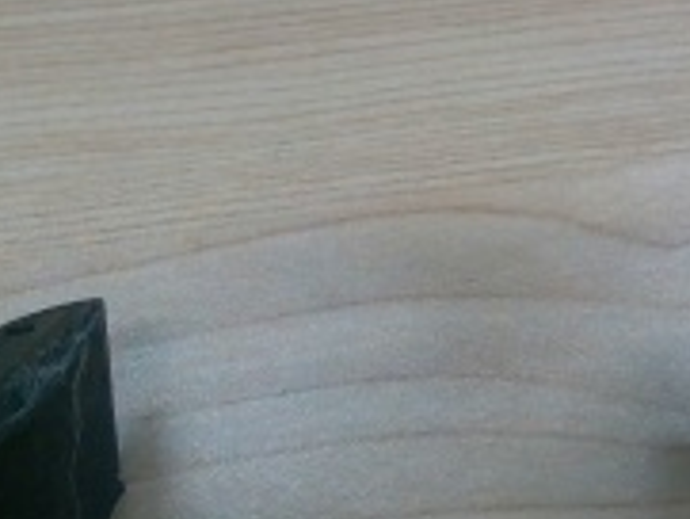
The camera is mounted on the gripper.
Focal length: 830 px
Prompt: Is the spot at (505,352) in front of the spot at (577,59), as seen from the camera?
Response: Yes.

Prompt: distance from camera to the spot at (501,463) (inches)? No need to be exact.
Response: 4

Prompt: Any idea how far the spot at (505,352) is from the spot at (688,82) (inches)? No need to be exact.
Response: 2

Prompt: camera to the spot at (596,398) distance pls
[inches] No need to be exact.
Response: 4

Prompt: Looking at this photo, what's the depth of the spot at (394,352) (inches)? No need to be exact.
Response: 4

